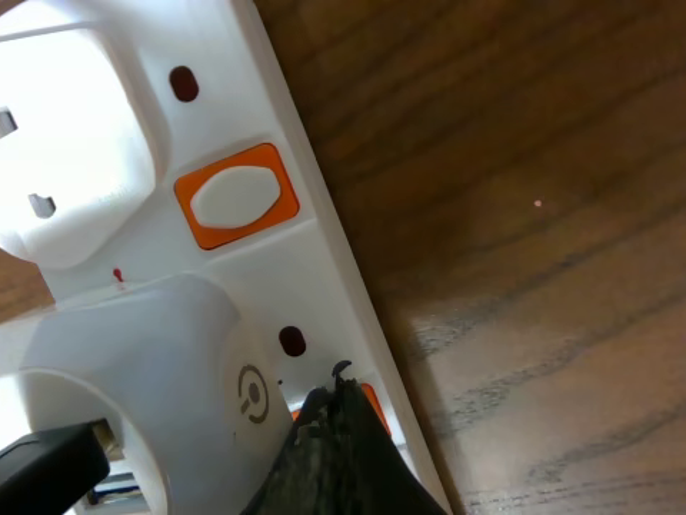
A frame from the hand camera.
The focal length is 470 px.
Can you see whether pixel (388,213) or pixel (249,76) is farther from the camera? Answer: I think pixel (388,213).
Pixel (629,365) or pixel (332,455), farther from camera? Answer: Pixel (629,365), by depth.
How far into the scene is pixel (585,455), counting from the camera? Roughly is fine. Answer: That's 116 mm.
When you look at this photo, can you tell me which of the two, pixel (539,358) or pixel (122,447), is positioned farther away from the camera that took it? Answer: Pixel (539,358) is more distant.
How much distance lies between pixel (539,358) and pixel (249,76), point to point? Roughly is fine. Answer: About 90 mm.
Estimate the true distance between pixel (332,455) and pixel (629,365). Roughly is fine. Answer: The distance is about 78 mm.
